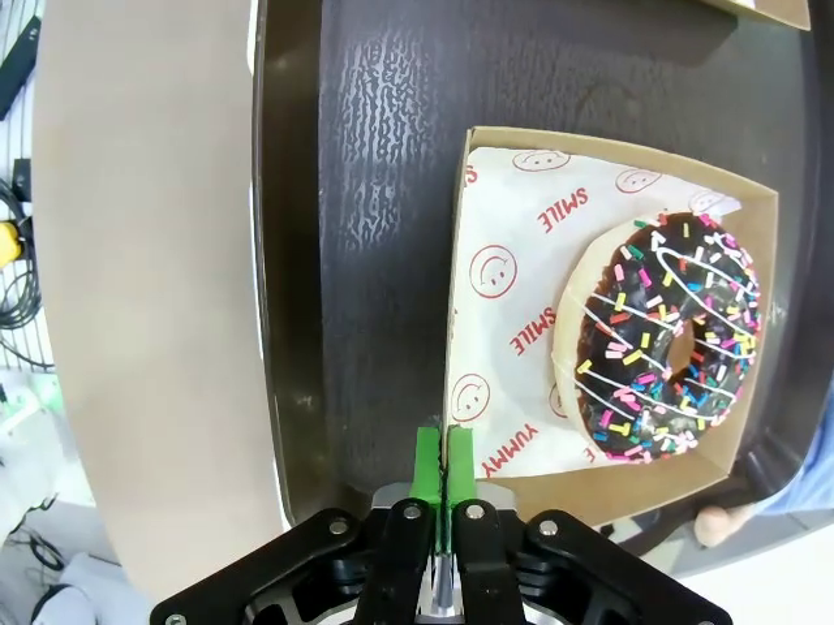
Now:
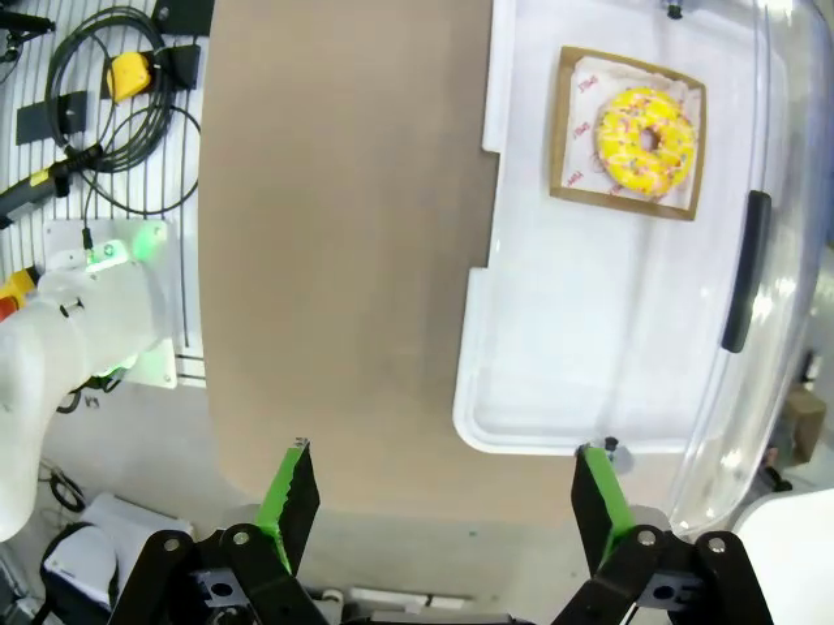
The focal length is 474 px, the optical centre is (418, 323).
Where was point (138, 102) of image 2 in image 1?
[19, 266]
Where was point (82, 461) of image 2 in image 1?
[56, 525]
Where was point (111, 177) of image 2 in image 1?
[12, 333]
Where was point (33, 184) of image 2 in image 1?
out of view
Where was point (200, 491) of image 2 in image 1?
hidden
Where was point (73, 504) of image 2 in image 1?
[53, 563]
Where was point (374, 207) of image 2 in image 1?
[192, 402]
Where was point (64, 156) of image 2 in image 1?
out of view
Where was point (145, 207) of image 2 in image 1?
[43, 360]
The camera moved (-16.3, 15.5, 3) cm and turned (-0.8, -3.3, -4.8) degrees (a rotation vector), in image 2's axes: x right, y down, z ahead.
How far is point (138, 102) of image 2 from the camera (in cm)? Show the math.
Match in image 1: (19, 266)
Lens distortion: too large to triangulate
Depth by eye ≈ 48.9 cm
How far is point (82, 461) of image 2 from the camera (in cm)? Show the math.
Match in image 1: (56, 525)
Lens distortion: too large to triangulate
Depth by eye ≈ 156.1 cm
